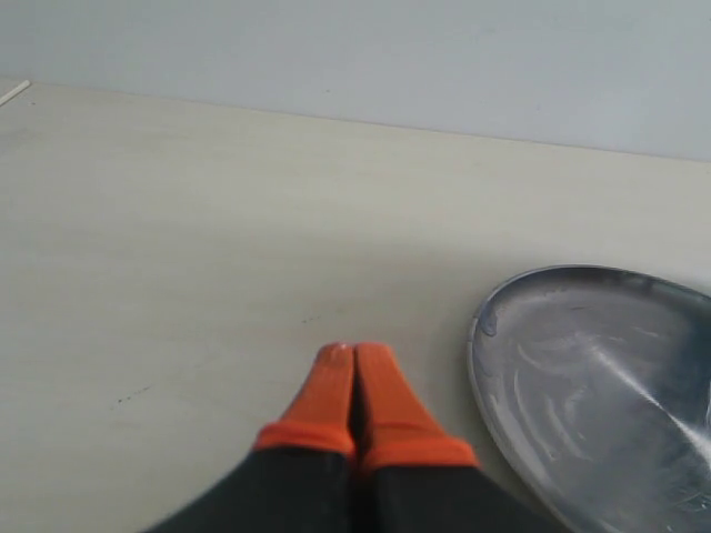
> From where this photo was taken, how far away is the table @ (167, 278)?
391mm
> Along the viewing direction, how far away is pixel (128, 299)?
368mm
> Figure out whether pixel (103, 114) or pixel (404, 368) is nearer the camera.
pixel (404, 368)
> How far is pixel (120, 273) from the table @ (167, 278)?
32mm
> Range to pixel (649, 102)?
642mm
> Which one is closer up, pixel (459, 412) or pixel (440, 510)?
pixel (440, 510)
